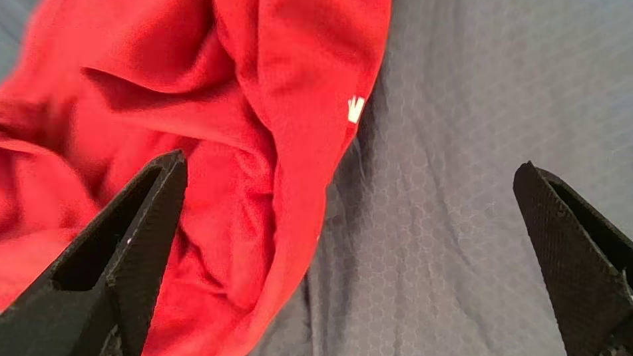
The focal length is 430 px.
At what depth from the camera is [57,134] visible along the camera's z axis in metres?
0.24

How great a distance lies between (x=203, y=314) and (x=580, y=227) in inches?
7.19

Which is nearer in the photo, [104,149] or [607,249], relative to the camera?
[607,249]

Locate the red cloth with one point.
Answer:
[188, 76]

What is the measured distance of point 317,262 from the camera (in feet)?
0.77

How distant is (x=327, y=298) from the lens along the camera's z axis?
0.23 m

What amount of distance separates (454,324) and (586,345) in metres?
0.16

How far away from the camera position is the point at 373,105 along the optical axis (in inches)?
8.83

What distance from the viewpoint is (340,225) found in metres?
0.23

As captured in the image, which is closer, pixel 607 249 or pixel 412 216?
pixel 607 249

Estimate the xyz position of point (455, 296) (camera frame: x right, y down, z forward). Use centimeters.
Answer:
(7.5, 6.4, 23.2)

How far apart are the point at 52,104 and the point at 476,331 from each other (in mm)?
267

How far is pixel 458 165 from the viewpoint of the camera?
22.2 centimetres

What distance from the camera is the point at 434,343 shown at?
23.8cm

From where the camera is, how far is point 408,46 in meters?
0.22

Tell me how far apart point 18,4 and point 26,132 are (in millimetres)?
71

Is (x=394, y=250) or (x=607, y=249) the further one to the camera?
(x=394, y=250)

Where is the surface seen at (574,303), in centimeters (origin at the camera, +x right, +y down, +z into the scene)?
(5.4, 2.6, 8.9)
